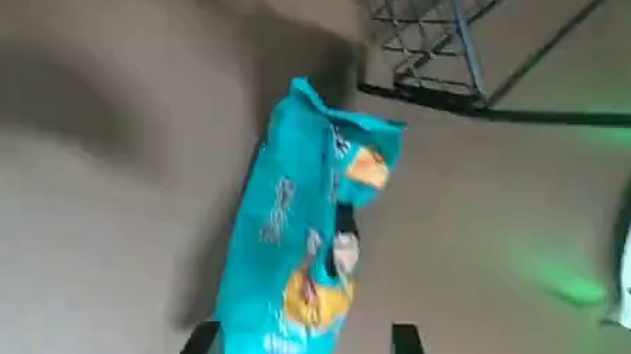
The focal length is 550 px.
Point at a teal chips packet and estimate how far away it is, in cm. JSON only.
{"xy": [302, 236], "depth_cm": 19.6}
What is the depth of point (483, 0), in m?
0.270
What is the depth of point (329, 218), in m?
0.190
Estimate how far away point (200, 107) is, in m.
0.195
